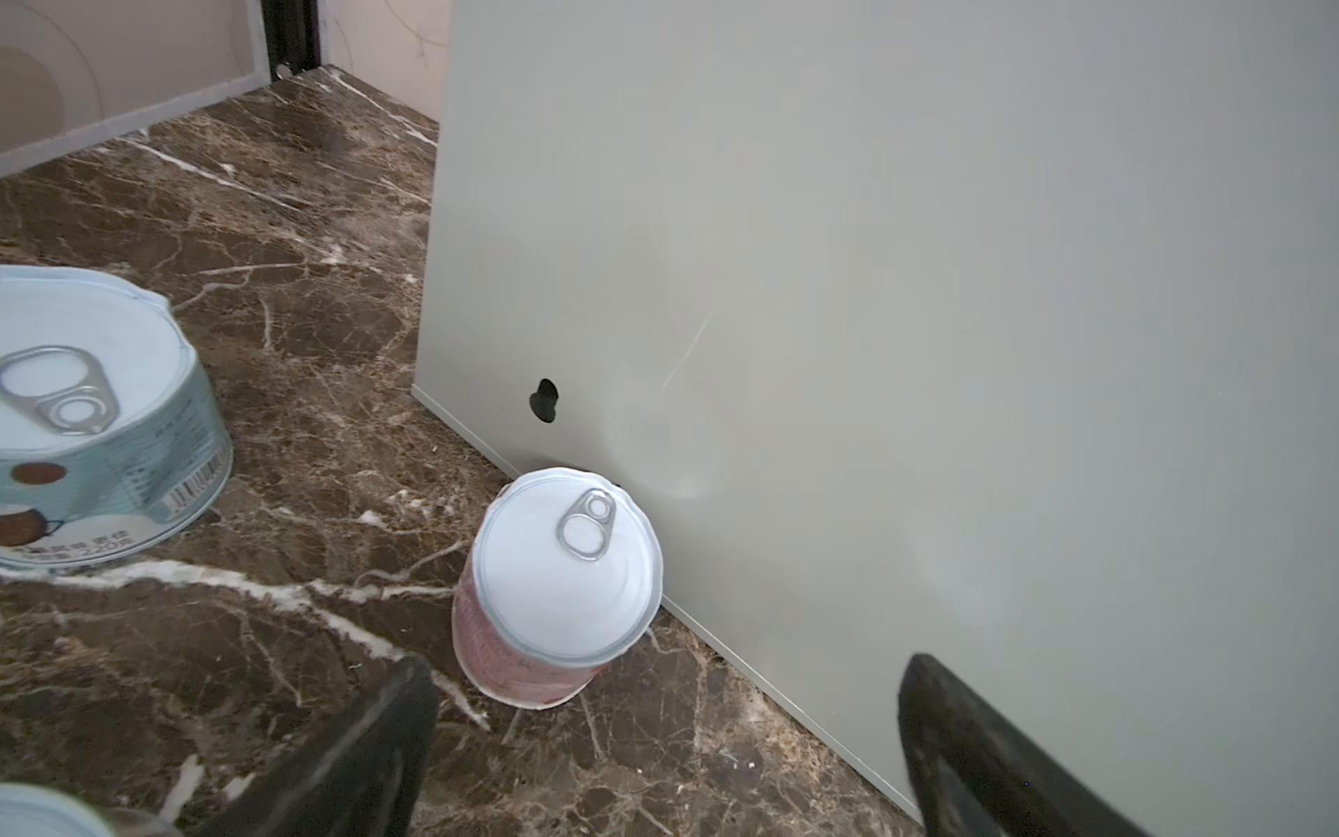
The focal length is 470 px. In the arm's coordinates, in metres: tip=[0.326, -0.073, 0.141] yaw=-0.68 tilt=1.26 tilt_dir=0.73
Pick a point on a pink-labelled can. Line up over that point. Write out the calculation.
Pink-labelled can: pixel (555, 605)
Going straight down, the gripper lands at: (504, 787)
Gap right in the picture ≈ -0.006 m (measured in the arm's xy plane; from this camera angle, the point appears right of the landing spot)
Gap up in the picture ≈ 0.042 m
Picture right, in the arm's axes = (cos(yaw), sin(yaw)) = (cos(-0.68), sin(-0.68)) = (0.778, -0.629)
Picture up, in the arm's axes = (-sin(yaw), cos(yaw)) = (0.629, 0.778)
Move = gap right · picture right + gap up · picture up = -0.006 · (0.778, -0.629) + 0.042 · (0.629, 0.778) = (0.022, 0.036) m
Goal = tip + move = (0.326, -0.073) + (0.022, 0.036) = (0.348, -0.037) m
Length of the move = √(0.022² + 0.036²) = 0.042 m
Lined up already (within 0.02 m)? 0.042 ≥ 0.02, so no
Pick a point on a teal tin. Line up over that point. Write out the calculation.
Teal tin: pixel (114, 437)
Going straight down, the gripper lands at: (504, 787)
Gap right in the picture ≈ -0.144 m
Gap up in the picture ≈ 0.066 m
Picture right, in the arm's axes = (cos(yaw), sin(yaw)) = (cos(-0.68), sin(-0.68)) = (0.778, -0.629)
Picture up, in the arm's axes = (-sin(yaw), cos(yaw)) = (0.629, 0.778)
Move = gap right · picture right + gap up · picture up = -0.144 · (0.778, -0.629) + 0.066 · (0.629, 0.778) = (-0.071, 0.142) m
Goal = tip + move = (0.326, -0.073) + (-0.071, 0.142) = (0.255, 0.069) m
Length of the move = √((-0.071)² + 0.142²) = 0.159 m
Lined up already (within 0.02 m)? 0.159 ≥ 0.02, so no
